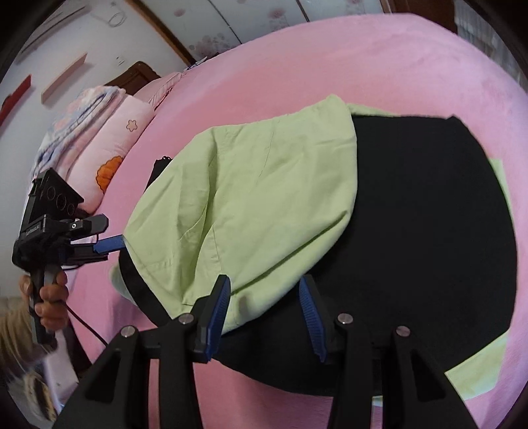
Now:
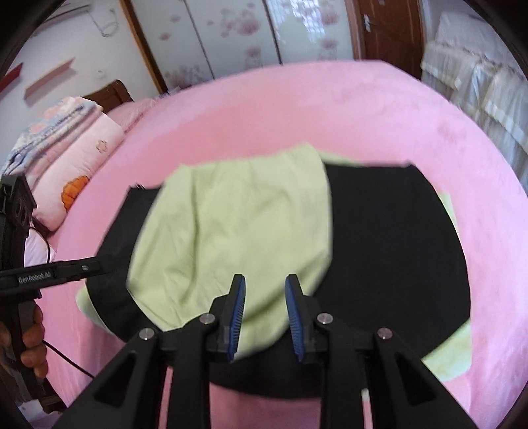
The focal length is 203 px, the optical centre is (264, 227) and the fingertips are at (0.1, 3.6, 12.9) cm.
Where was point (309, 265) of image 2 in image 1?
[324, 230]
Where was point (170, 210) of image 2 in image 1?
[185, 175]
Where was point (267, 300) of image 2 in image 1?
[268, 267]
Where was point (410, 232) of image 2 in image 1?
[451, 201]
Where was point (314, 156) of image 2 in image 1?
[341, 108]
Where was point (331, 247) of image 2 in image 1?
[352, 208]
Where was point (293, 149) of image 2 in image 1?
[319, 102]
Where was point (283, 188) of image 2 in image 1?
[306, 144]
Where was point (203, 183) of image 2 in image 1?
[222, 145]
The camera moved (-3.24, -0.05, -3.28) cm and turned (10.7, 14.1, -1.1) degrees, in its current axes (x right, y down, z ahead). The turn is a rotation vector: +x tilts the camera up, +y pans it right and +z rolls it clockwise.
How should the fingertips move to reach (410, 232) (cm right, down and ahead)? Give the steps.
Same point in image 1: (451, 201)
Lens distortion: too large to triangulate
Depth by eye ≈ 17.9 cm
Right of the camera ≈ 15.8 cm
Down from the camera ≈ 0.6 cm
From the fingertips = (right, down, depth) - fingertips = (15.8, 0.6, 17.9) - (0.1, 3.6, 12.9) = (15.7, -3.0, 5.0) cm
If I closed now, would that point be between the fingertips? no
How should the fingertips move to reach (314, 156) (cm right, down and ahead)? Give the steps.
Same point in image 1: (341, 108)
Lens distortion: too large to triangulate
Depth by eye ≈ 27.5 cm
Right of the camera ≈ 7.2 cm
Down from the camera ≈ -10.2 cm
From the fingertips = (right, down, depth) - fingertips = (7.2, -10.2, 27.5) - (0.1, 3.6, 12.9) = (7.1, -13.8, 14.6) cm
If I closed now, would that point be between the fingertips? no
